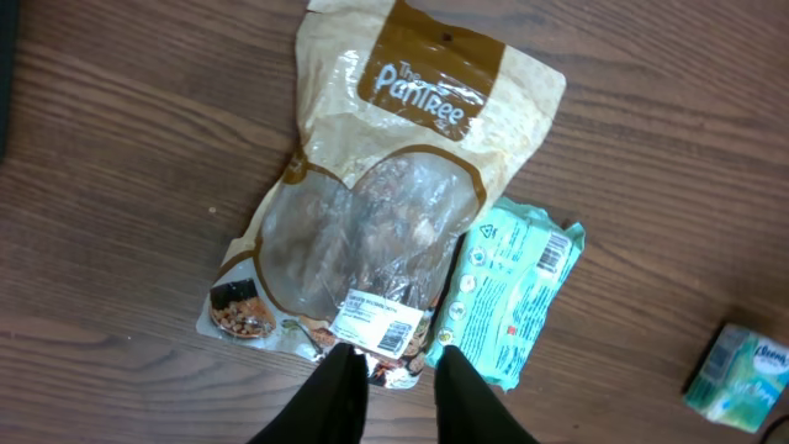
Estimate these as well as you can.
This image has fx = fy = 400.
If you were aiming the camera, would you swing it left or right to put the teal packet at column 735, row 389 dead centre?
right
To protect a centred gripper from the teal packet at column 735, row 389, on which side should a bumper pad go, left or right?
right
